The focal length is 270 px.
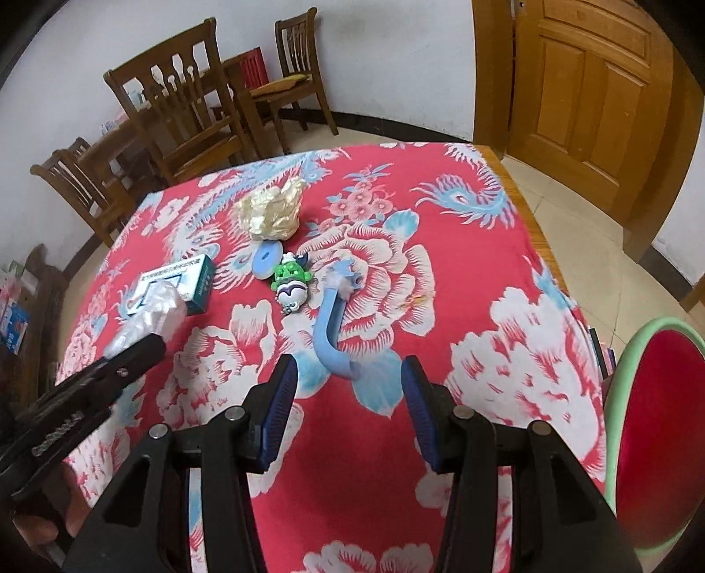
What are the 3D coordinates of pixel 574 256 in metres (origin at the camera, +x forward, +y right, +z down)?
(0.775, 0.868, -0.138)

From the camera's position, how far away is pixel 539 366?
0.427 feet

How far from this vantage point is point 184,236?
26.9 cm

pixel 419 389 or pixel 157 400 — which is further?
pixel 157 400

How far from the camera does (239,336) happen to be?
180 mm

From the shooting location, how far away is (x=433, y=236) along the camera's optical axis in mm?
202

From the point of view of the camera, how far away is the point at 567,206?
36.05 inches

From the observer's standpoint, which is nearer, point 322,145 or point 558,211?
point 558,211

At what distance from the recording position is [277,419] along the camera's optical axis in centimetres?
8.4

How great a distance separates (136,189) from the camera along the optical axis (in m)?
0.91

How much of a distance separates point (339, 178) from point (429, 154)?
0.11 m

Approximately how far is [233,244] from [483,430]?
0.24 m

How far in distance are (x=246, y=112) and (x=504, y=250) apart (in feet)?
4.20

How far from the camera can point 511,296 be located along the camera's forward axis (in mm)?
160

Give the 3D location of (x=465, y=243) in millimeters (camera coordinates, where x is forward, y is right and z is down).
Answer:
(192, 88, -37)

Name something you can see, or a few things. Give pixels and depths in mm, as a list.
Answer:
- crumpled cream paper wad [273, 213]: 189 mm
- green-and-white toy keychain [290, 282]: 175 mm
- pale blue disc [267, 259]: 199 mm
- curved blue handle [330, 326]: 158 mm

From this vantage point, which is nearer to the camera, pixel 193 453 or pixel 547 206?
pixel 193 453

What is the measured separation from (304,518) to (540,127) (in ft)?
5.13
